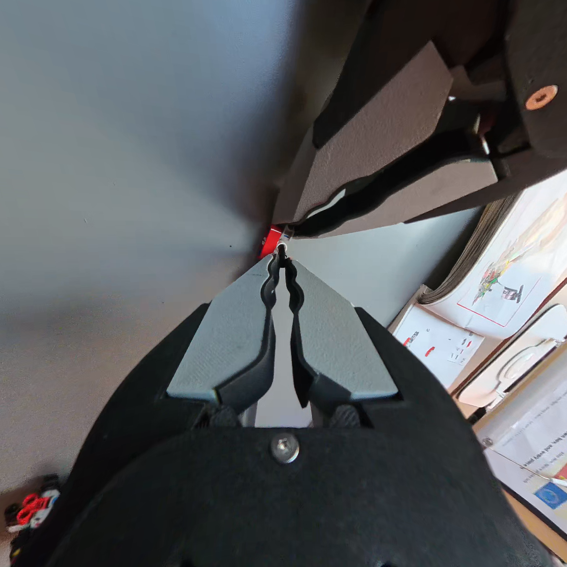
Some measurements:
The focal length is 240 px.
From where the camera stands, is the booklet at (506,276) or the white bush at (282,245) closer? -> the white bush
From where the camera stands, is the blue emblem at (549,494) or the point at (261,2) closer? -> the point at (261,2)
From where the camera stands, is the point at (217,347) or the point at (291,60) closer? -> the point at (217,347)
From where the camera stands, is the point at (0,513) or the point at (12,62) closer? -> the point at (12,62)
